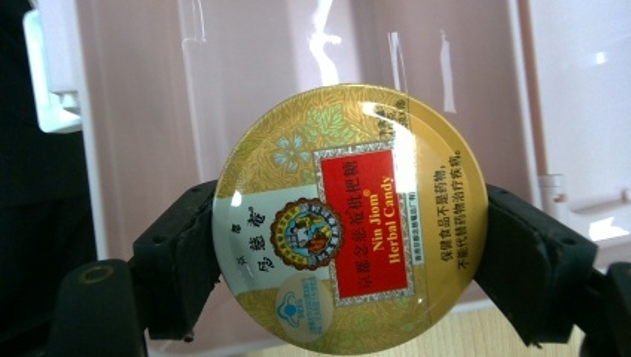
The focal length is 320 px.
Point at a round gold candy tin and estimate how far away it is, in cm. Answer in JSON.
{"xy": [348, 211], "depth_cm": 7.8}
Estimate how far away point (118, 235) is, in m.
0.108
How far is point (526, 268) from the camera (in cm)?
6.9
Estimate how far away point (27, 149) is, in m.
0.228
